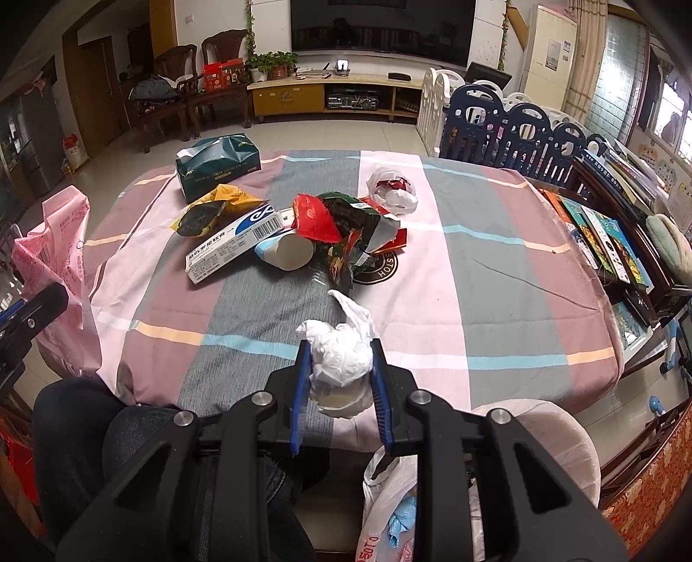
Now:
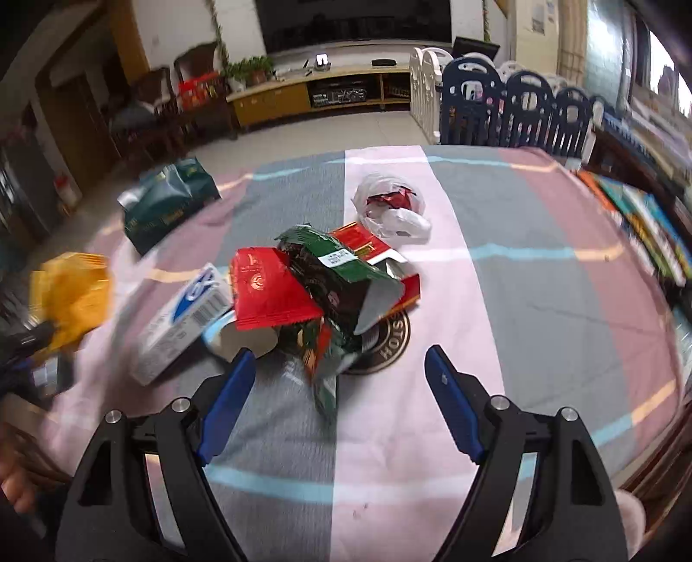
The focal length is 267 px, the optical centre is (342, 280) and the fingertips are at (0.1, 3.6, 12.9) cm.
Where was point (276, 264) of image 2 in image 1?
[321, 206]
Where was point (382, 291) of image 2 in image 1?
[384, 230]
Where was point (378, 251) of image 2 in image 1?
[381, 214]
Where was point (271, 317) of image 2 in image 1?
[316, 235]
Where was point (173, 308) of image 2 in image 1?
[235, 226]
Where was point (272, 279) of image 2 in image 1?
[319, 214]
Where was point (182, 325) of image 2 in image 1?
[244, 236]
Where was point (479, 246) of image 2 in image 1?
[450, 225]
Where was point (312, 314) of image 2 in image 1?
[339, 240]
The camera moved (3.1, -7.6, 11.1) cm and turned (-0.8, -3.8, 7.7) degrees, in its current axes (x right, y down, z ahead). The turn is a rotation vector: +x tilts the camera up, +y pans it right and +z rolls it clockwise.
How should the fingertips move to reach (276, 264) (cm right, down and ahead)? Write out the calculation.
Match in image 1: (321, 206)
Lens distortion: too large to triangulate
Estimated depth: about 18.6 cm
Right of the camera: about -4.8 cm
Down from the camera: about -1.1 cm
From the fingertips = (right, down, depth) - fingertips = (-4.8, -1.1, 18.6) - (0.1, 3.6, 12.9) = (-4.9, -4.7, 5.7) cm
Would the fingertips close on that exact spot? no
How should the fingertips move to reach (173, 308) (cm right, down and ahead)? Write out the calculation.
Match in image 1: (235, 226)
Lens distortion: too large to triangulate
Estimated depth: about 20.1 cm
Right of the camera: about -15.0 cm
Down from the camera: about 2.5 cm
From the fingertips = (right, down, depth) - fingertips = (-15.0, 2.5, 20.1) - (0.1, 3.6, 12.9) = (-15.1, -1.1, 7.2) cm
Would the fingertips close on that exact spot? no
